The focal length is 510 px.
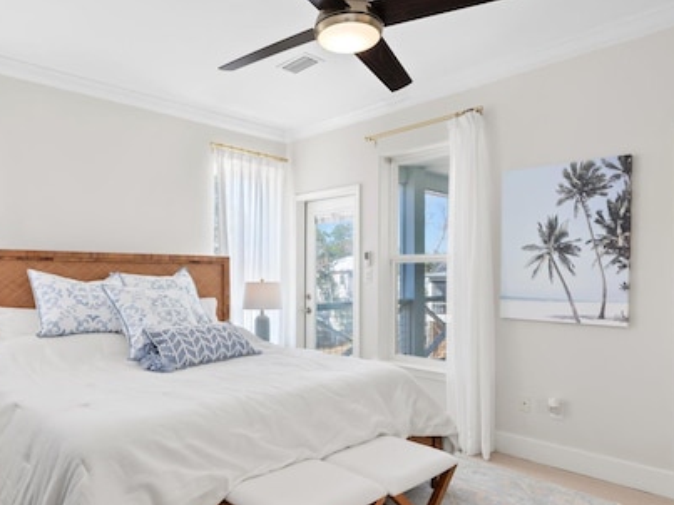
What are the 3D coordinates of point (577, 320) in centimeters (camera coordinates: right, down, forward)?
(148, 43, 331)

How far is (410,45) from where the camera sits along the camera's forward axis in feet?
11.3

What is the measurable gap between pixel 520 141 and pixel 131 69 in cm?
276

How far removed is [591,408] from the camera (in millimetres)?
3248

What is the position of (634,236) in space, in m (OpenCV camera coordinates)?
(1.72, -0.08, 3.16)

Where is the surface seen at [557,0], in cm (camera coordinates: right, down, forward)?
(117, -134, 296)

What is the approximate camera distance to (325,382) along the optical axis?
94.8 inches

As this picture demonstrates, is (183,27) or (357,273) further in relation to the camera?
(357,273)

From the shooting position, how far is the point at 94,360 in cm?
280

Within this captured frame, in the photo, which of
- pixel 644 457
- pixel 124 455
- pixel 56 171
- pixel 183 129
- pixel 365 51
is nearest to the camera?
pixel 124 455

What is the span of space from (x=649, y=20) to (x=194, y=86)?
298 cm

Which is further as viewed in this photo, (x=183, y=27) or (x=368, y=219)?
(x=368, y=219)

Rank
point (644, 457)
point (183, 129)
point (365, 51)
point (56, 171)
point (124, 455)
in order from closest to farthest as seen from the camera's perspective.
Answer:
point (124, 455) → point (365, 51) → point (644, 457) → point (56, 171) → point (183, 129)

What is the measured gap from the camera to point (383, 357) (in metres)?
4.36

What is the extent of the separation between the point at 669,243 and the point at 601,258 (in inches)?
13.5

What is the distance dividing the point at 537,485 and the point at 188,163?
3.53 meters

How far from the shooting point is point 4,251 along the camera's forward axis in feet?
10.7

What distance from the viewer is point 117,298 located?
306cm

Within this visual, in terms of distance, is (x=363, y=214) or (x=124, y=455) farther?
(x=363, y=214)

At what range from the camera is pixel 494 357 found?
11.9 ft

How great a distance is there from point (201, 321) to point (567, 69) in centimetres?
285

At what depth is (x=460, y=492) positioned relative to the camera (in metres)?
2.86

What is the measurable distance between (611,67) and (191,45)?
8.46 ft
